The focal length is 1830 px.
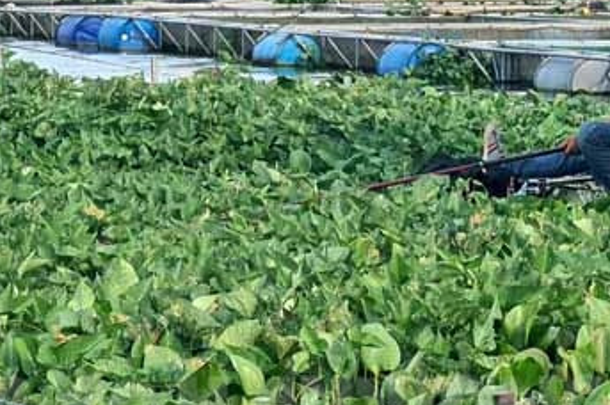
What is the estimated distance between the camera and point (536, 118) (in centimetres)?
1235

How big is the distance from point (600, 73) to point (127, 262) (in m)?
21.6

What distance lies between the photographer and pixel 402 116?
12124 mm

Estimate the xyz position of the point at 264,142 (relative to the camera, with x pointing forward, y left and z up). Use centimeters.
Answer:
(1141, 26, 37)

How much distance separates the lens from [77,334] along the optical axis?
6.08 m

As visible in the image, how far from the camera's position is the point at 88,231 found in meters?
8.04

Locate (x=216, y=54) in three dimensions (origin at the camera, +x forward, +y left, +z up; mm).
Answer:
(37679, 1837, 3066)

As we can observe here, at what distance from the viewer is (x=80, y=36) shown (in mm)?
41446

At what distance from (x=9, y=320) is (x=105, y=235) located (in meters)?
1.77

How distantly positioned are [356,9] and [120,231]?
38.8 meters

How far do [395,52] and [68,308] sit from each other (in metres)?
26.3

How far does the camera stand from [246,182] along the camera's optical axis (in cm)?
962

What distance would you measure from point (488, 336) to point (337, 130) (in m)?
5.93

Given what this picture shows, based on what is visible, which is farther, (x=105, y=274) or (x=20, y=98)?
(x=20, y=98)

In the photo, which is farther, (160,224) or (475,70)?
(475,70)

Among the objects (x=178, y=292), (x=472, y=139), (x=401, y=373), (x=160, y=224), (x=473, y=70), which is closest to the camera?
(x=401, y=373)

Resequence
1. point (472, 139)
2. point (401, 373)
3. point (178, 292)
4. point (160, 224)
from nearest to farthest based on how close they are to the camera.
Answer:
point (401, 373), point (178, 292), point (160, 224), point (472, 139)

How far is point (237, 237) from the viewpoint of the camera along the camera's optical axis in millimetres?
7807

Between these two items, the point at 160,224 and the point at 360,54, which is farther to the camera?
the point at 360,54

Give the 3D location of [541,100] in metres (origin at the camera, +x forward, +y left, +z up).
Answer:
(13.23, -1.71, 0.74)

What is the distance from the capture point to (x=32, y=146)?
1149 cm

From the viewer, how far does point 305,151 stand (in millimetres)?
10770

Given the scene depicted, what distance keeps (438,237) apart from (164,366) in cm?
241
